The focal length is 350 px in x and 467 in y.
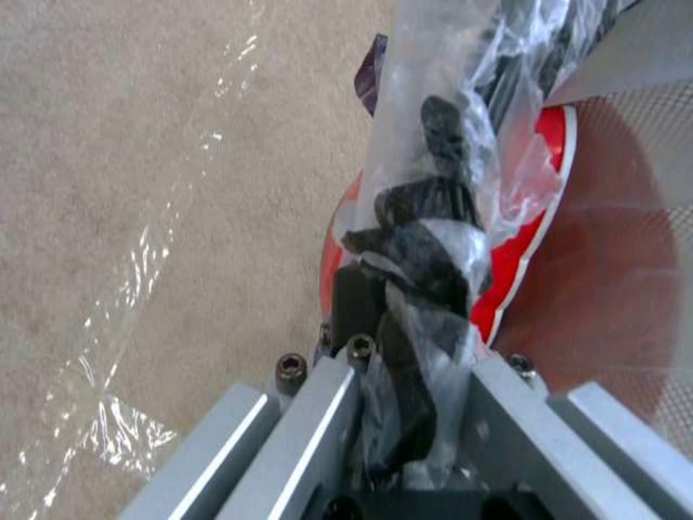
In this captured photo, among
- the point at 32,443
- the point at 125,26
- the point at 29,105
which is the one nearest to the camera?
the point at 32,443

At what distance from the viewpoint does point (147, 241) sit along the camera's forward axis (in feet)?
1.306

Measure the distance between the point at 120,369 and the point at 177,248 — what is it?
113 millimetres

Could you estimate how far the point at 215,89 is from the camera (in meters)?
0.454

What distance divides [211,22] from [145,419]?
37.7cm

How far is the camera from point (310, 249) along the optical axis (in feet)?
1.530

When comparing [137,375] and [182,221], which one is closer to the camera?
[137,375]

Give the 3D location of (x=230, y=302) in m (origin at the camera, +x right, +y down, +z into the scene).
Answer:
(-0.137, 0.038, 0.421)

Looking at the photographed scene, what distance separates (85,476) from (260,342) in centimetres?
19.4

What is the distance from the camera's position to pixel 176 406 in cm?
38.7

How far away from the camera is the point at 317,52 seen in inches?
20.39

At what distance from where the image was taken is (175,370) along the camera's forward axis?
0.390 metres

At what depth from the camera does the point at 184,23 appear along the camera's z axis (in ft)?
1.489

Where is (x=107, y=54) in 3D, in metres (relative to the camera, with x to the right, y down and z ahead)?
(-0.282, -0.182, 0.414)

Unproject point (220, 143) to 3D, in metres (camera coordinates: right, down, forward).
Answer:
(-0.157, -0.110, 0.445)

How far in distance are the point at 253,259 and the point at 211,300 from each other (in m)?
0.061

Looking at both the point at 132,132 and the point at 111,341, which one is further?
the point at 132,132

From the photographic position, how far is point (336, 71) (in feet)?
1.716

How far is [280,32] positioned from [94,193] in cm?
28.7

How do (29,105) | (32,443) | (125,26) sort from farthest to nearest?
(125,26) > (29,105) > (32,443)

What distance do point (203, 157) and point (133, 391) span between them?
0.216m

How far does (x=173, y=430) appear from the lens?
15.05 inches

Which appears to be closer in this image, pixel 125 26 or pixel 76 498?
pixel 76 498
